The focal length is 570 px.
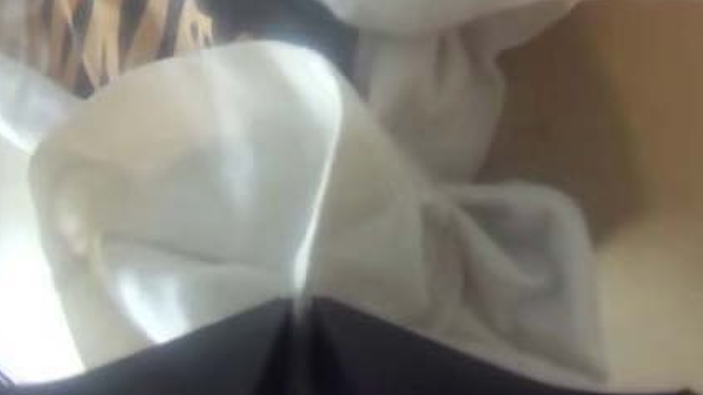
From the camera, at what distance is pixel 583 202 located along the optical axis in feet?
0.54

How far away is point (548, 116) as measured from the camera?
164mm

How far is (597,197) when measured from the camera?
0.531 ft

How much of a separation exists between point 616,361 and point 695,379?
0.03 m

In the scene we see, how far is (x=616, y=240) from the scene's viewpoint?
0.16 meters

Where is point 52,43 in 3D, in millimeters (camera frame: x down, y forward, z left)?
(-85, 278, 167)

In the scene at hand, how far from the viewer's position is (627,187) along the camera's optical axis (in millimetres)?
157

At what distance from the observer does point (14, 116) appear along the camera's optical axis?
26.9 centimetres

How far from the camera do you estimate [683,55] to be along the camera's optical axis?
13.9cm

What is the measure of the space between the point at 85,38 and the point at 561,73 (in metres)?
0.23

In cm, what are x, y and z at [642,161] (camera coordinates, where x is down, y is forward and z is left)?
(-1.0, 15.3, -8.7)

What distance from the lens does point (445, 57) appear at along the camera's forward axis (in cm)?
15.1

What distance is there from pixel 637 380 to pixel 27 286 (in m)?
0.40

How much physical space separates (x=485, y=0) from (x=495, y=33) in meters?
0.01

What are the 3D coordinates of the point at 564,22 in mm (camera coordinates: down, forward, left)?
(-51, 156, -65)

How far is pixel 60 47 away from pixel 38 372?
0.28 metres

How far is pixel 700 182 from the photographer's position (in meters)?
0.14
